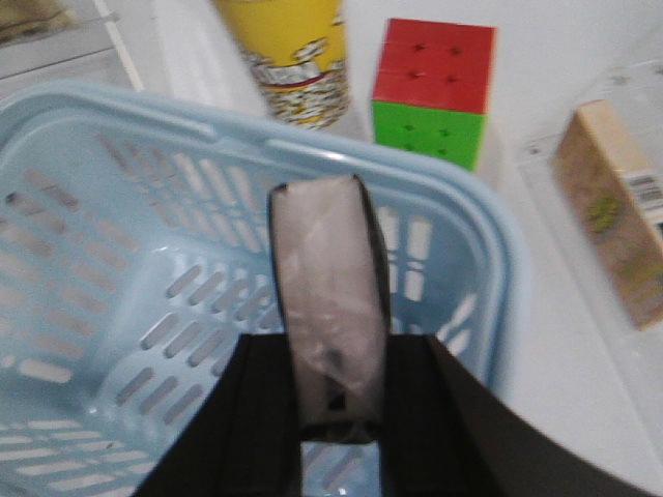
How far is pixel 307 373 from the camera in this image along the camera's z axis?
98 mm

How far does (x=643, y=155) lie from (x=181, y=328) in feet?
1.209

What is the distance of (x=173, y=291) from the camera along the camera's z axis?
0.437 m

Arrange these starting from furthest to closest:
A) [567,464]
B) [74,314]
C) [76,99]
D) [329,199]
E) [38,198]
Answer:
[74,314] → [38,198] → [76,99] → [329,199] → [567,464]

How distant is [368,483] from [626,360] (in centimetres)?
21.1

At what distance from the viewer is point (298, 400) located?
97mm

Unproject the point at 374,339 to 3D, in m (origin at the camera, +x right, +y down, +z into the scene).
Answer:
(0.009, 0.020, 0.100)

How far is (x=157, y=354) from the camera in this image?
1.358ft

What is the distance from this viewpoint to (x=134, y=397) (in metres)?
0.401

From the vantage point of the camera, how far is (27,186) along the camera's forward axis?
1.055 ft

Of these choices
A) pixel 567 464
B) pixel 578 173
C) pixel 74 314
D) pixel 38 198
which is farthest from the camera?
pixel 578 173

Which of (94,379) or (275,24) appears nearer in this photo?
(275,24)

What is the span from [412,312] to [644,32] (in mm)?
368

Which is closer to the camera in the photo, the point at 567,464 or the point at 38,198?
the point at 567,464

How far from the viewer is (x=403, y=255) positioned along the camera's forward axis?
325 mm

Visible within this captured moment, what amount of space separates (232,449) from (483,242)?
0.635ft

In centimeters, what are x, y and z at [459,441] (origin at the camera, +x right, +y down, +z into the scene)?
(2.1, 3.2, 8.0)

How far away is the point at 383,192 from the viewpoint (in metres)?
0.274

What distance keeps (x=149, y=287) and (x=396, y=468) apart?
39.7 centimetres

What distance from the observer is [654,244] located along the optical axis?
338 mm

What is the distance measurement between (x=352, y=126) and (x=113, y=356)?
29.4 cm

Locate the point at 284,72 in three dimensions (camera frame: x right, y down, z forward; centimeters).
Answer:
(-3.5, -12.9, 40.4)

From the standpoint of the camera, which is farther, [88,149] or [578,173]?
[578,173]
